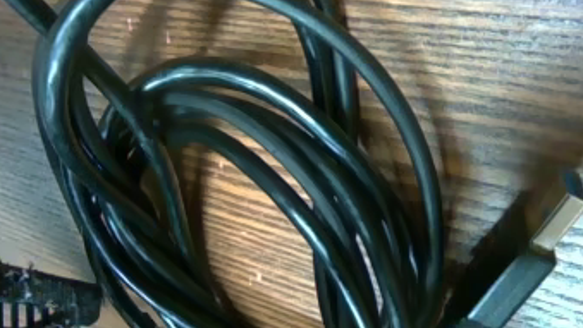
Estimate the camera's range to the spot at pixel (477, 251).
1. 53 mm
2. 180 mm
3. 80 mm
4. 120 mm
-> 4
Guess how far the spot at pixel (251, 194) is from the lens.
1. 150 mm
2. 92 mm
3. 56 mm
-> 1
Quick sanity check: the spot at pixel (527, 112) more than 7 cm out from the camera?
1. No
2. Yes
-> 2
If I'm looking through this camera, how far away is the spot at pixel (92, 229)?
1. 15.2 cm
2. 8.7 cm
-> 1
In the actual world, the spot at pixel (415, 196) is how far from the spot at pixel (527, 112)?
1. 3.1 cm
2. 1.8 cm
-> 1
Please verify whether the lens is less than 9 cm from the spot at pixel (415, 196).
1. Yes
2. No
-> 2
